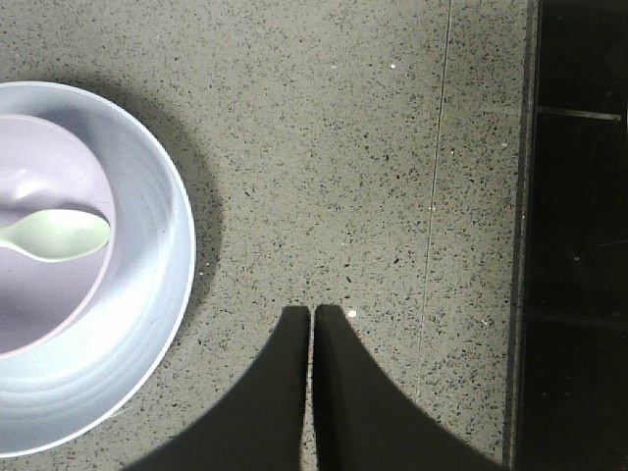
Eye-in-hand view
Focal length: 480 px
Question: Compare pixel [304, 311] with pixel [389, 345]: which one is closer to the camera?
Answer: Pixel [304, 311]

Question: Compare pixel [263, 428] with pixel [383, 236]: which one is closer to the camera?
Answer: Pixel [263, 428]

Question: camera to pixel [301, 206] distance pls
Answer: 32.1 cm

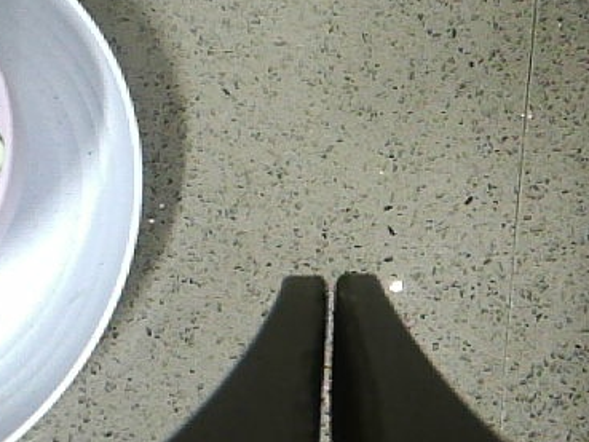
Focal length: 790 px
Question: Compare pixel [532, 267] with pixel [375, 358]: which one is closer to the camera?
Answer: Pixel [375, 358]

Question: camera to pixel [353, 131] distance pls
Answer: 31.7 cm

